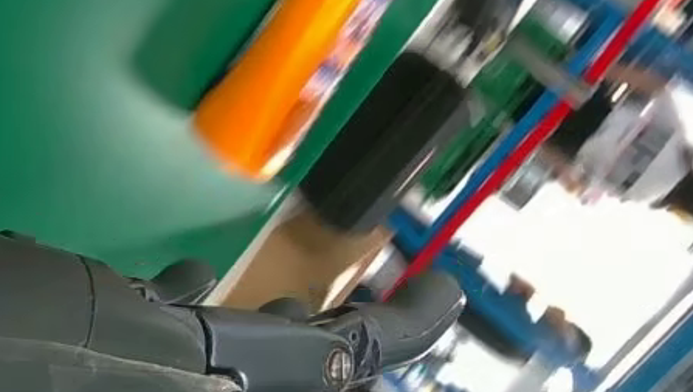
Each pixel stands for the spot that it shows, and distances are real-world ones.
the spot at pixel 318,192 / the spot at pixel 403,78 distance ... 186mm
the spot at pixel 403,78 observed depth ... 862mm
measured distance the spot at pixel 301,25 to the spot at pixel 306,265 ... 563mm
